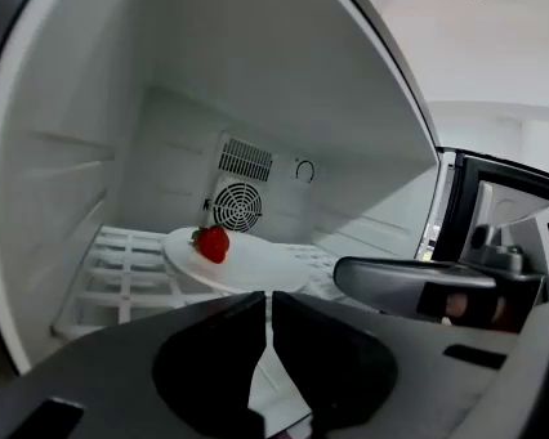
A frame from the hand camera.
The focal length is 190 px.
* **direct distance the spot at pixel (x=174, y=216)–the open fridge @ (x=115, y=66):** 19.1 centimetres
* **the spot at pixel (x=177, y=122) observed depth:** 20.6 centimetres
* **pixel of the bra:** no bra in view
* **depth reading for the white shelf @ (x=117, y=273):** 12.1 centimetres
